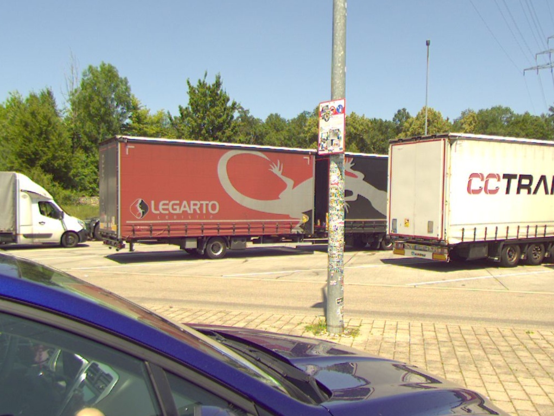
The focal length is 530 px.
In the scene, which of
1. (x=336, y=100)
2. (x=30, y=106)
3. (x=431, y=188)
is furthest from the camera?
(x=30, y=106)

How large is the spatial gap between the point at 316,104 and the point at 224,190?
41.7ft

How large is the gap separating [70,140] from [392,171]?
34.6m

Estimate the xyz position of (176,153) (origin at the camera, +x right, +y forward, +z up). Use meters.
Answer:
(-3.43, 18.21, 1.76)

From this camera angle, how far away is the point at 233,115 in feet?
156

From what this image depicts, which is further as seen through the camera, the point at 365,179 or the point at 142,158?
the point at 365,179

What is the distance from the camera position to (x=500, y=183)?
17207mm

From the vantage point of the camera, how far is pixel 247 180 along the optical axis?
777 inches

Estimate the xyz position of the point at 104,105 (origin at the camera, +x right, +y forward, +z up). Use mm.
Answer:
(-13027, 40303, 7373)

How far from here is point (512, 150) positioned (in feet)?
57.5

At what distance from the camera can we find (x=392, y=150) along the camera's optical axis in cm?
1772

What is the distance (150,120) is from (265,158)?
26010mm

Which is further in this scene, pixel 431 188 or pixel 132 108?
pixel 132 108

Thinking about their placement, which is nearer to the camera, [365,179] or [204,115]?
[365,179]

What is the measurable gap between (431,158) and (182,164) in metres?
8.18

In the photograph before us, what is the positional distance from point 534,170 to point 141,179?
1313 cm

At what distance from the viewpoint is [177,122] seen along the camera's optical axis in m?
45.5

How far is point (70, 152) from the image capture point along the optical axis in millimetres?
38651

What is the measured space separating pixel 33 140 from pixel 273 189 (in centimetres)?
2337

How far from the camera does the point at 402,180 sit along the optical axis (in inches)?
685

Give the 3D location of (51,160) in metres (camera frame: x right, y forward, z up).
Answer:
(-15.50, 36.51, 3.12)

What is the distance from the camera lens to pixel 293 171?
68.0 ft

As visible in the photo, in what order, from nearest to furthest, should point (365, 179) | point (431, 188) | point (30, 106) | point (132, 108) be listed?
point (431, 188)
point (365, 179)
point (30, 106)
point (132, 108)
